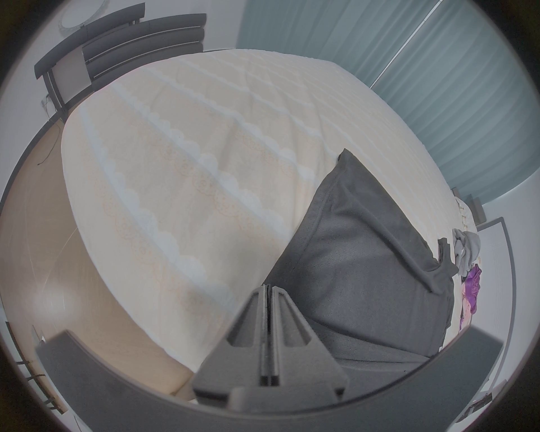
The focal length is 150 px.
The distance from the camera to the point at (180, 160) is 125 millimetres.
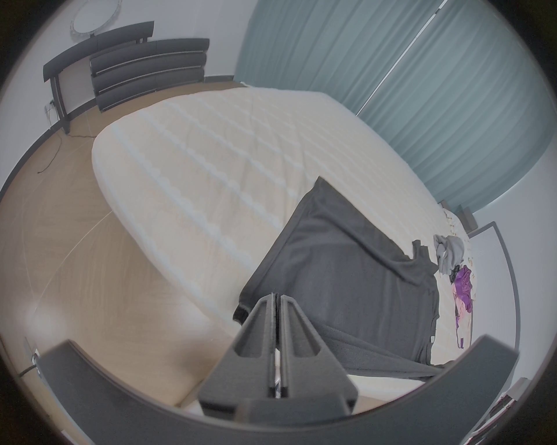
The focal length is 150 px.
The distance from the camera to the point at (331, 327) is 185 millimetres.
